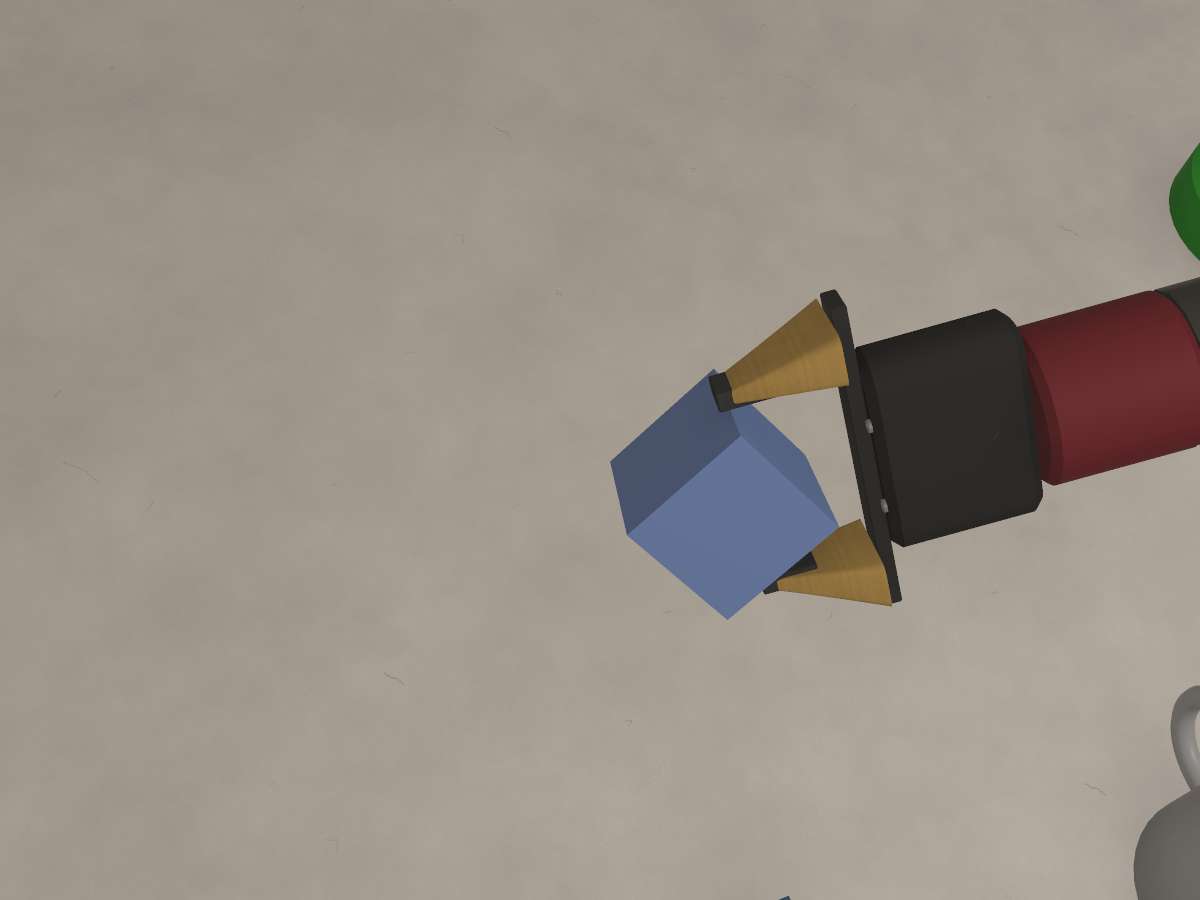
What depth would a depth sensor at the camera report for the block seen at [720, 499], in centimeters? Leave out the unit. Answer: 51.2
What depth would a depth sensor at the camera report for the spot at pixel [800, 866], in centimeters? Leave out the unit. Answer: 62.2
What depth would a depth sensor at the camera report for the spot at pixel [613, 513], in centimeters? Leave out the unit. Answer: 69.1
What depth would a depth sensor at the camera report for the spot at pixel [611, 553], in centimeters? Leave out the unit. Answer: 68.1
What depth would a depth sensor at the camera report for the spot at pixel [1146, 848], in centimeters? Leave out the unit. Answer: 63.2
